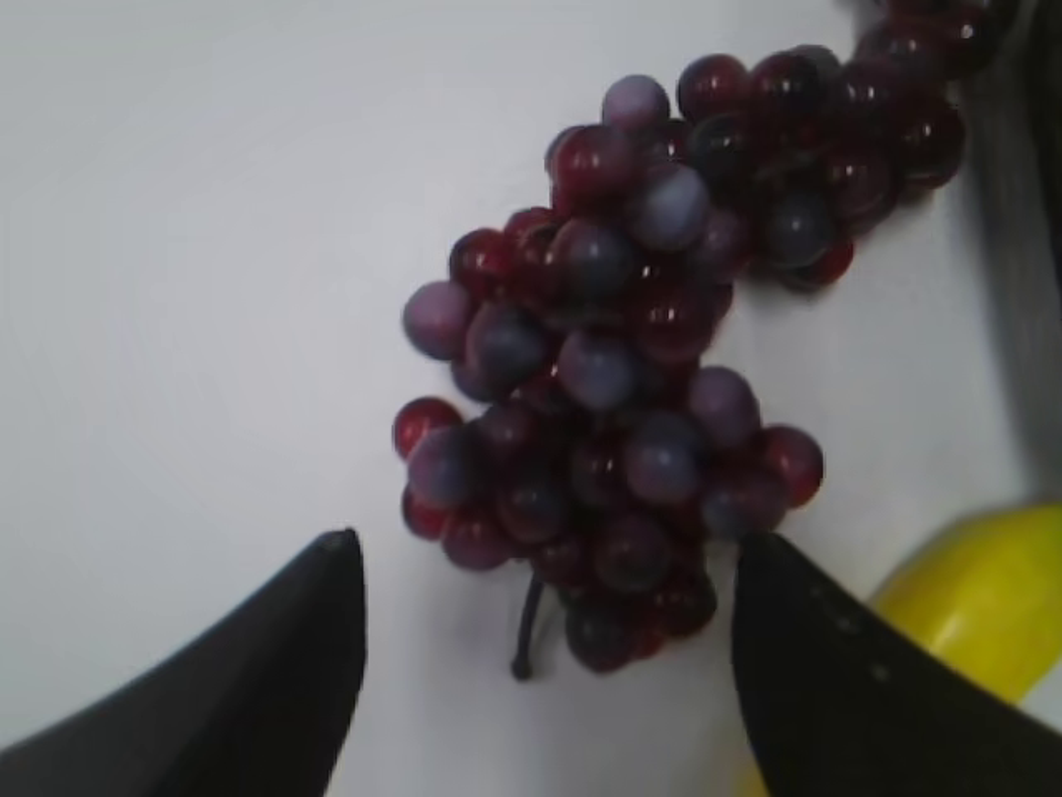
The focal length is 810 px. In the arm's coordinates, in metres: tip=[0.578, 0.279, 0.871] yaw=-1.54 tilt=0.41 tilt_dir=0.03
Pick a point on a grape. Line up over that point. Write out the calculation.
Grape: pixel (639, 382)
Going straight down, the gripper lands at: (546, 536)
Gap right in the picture: about 0.019 m
Gap up in the picture: about 0.033 m
Picture right, in the arm's axes = (cos(yaw), sin(yaw)) = (cos(-1.54), sin(-1.54)) = (0.031, -1.000)
Picture up, in the arm's axes = (-sin(yaw), cos(yaw)) = (1.000, 0.031)
Move = gap right * picture right + gap up * picture up = 0.019 * (0.031, -1.000) + 0.033 * (1.000, 0.031) = (0.034, -0.018) m
Target = tip + move = (0.578, 0.279) + (0.034, -0.018) = (0.612, 0.261) m
Length of the move = sqrt(0.034^2 + (-0.018)^2) = 0.038 m
Lined up before the move (within 0.02 m)? 0.038 >= 0.02, so no
